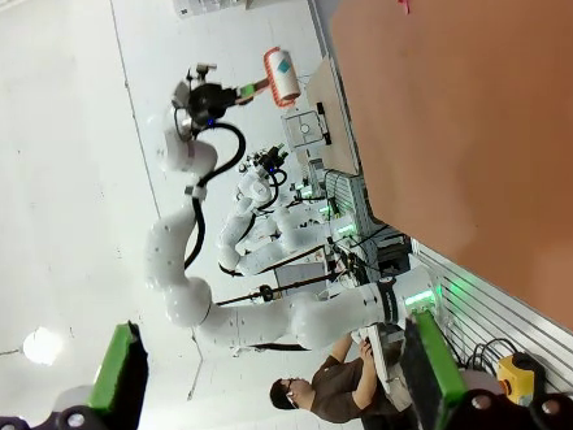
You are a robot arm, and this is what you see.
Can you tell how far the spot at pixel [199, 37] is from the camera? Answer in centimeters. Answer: ~357.4 cm.
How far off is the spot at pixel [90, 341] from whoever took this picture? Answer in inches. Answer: ~144.2 in.
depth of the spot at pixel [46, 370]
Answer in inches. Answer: ~141.3 in.
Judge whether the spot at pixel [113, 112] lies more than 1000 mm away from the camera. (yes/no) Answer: Yes.
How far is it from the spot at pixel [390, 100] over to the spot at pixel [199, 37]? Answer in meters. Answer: ~3.015 m.
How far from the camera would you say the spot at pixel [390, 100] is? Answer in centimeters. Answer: ~96.8 cm.
